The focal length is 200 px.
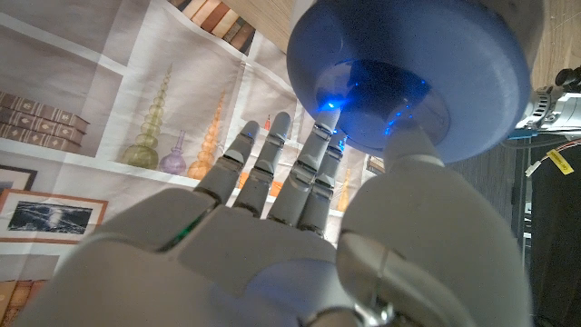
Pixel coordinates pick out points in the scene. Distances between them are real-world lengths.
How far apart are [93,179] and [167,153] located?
0.119 meters

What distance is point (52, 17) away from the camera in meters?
0.324

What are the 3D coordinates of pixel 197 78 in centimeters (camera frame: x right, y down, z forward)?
(-21.4, -18.9, 45.1)

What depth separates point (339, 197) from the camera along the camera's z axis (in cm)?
69.2

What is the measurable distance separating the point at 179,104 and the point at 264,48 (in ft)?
0.884

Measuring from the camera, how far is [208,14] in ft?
1.520

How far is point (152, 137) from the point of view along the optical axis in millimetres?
404

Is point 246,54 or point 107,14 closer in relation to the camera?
point 107,14

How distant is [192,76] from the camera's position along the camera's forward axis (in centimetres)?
44.5

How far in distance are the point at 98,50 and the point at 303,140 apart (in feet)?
1.524

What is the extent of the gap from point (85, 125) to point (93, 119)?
0.050ft

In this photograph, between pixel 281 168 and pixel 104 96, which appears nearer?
pixel 104 96

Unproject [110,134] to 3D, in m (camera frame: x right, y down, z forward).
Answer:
(-0.333, -0.060, 0.369)

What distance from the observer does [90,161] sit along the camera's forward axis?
1.159 ft

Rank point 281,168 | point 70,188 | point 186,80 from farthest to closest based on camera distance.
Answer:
1. point 281,168
2. point 186,80
3. point 70,188

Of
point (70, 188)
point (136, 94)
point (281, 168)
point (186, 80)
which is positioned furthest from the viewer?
point (281, 168)

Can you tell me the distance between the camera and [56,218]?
1.085ft

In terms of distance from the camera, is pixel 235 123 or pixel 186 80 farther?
pixel 235 123

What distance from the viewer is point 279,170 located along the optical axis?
0.565 m

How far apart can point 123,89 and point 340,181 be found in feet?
1.964

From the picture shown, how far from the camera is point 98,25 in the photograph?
35.3 cm

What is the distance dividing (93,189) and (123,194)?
0.042 metres

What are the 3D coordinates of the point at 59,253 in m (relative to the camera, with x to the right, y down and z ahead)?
(-0.382, 0.125, 0.331)
